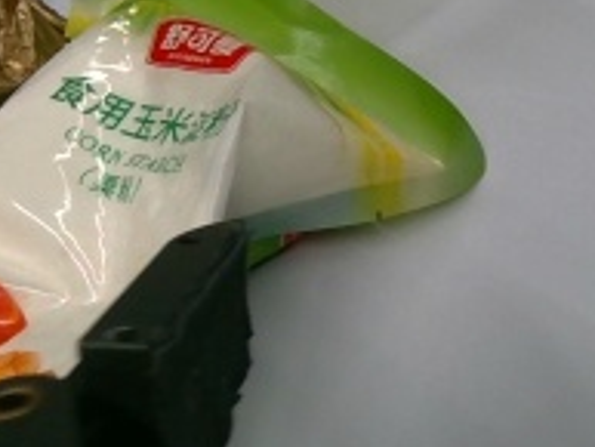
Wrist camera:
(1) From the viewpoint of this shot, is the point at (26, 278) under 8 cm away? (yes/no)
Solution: No.
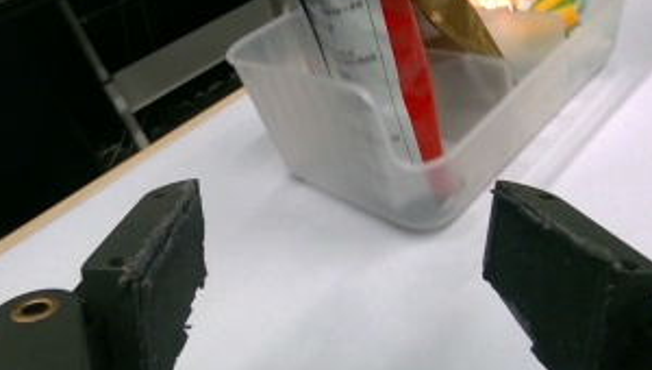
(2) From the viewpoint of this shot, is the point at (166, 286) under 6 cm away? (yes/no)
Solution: No.
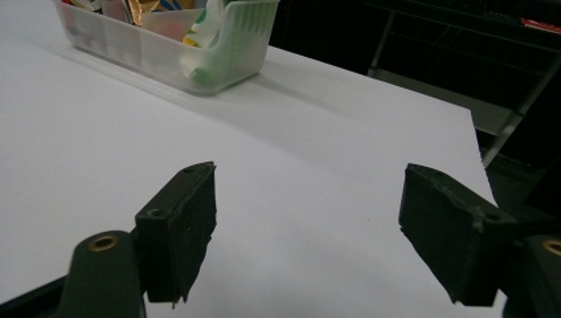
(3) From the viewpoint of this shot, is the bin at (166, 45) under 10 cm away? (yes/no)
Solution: No.
